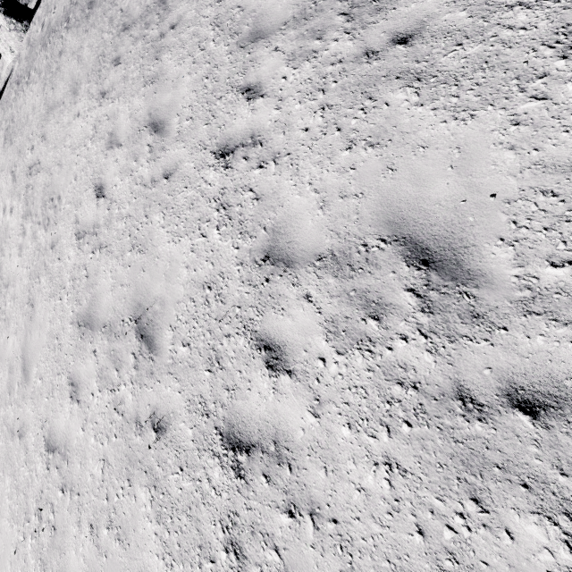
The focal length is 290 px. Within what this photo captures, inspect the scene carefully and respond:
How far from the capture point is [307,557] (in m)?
2.63

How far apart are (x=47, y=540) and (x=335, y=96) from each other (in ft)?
25.7

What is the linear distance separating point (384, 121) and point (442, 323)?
240cm

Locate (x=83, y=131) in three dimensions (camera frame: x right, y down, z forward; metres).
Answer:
(-5.50, -4.19, 7.77)

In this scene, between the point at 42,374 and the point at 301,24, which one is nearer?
the point at 301,24

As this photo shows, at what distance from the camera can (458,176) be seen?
9.28 feet

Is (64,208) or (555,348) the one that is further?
(64,208)

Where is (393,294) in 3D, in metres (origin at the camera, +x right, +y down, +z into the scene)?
(1.06, 0.08, 2.82)

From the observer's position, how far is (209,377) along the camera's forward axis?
144 inches

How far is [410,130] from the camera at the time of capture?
10.4ft

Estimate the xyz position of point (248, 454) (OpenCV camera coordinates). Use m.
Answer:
(-0.42, 1.86, 3.16)

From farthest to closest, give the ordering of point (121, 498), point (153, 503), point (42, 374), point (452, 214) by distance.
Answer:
1. point (42, 374)
2. point (121, 498)
3. point (153, 503)
4. point (452, 214)

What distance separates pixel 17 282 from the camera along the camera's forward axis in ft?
25.6

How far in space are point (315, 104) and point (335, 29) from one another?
1.20 metres

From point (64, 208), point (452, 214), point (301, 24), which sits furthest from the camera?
point (64, 208)

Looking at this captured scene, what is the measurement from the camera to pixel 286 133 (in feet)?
13.3

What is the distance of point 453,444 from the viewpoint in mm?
2324

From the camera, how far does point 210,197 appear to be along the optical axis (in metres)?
4.51

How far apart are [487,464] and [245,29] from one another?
23.2 ft

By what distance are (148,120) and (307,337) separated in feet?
19.5

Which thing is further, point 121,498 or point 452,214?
point 121,498

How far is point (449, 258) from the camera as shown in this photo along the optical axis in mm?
2684

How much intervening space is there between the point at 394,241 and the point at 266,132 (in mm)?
2637
